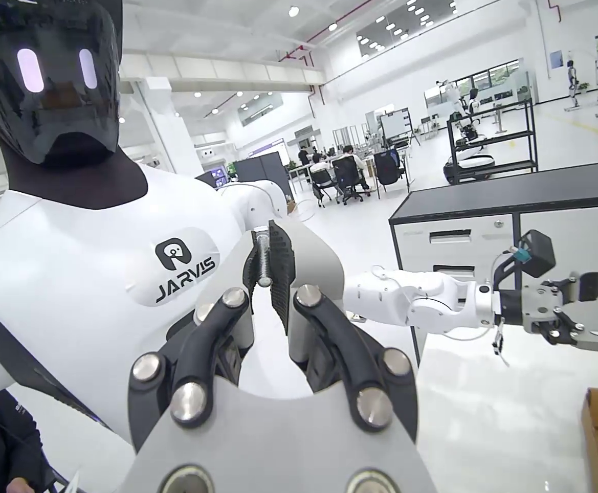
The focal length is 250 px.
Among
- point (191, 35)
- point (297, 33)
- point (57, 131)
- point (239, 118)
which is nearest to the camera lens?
point (57, 131)

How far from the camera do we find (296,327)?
88 mm

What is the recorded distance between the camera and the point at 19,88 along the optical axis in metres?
0.184

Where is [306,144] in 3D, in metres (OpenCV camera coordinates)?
(0.112, -2.494, 5.988)

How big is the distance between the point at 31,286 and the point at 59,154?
148 millimetres

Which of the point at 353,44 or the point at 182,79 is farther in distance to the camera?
the point at 353,44

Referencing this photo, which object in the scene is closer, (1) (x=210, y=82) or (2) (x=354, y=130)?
(1) (x=210, y=82)

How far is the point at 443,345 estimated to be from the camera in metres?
0.619

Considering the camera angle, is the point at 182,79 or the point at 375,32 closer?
the point at 182,79

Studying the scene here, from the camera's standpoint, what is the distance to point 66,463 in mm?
1322

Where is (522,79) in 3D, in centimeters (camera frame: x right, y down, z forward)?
(349.0, -259.7, 356.3)

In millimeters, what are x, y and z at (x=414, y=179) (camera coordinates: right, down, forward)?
(2046, -1196, 4452)

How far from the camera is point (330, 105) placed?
6124 mm

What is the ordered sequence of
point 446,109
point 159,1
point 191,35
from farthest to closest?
point 446,109
point 191,35
point 159,1

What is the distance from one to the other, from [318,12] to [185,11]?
2588 mm

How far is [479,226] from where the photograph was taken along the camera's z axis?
0.693 meters

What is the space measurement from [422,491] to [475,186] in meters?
1.020

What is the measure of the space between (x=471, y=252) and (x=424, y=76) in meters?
5.569

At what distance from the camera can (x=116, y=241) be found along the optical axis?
0.722 feet

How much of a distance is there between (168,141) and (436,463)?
4741mm

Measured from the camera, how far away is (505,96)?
12.391 ft

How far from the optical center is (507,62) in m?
3.820

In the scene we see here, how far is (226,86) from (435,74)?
417.0cm
